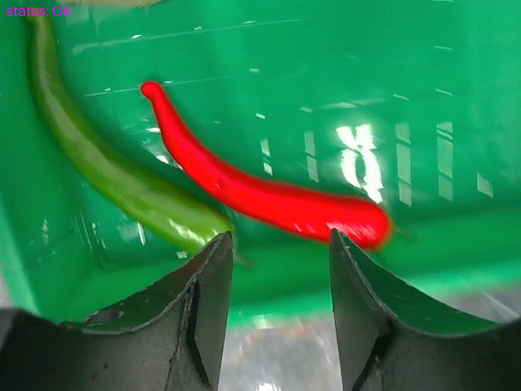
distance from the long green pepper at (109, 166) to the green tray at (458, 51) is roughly 8.4 inches
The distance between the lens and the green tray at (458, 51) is 8.9 inches.
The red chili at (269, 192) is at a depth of 8.6 inches.
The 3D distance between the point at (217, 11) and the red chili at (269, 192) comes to 4.1 inches.
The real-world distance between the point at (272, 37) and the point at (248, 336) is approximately 7.7 inches.
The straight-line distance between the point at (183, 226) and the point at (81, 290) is 2.6 inches.
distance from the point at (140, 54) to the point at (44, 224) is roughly 4.1 inches
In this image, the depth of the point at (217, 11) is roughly 8.6 inches.
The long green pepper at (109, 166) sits 8.4 inches from the camera.
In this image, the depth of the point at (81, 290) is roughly 8.7 inches.
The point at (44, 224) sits 8.0 inches from the camera.
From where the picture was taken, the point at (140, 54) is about 8.7 inches away.
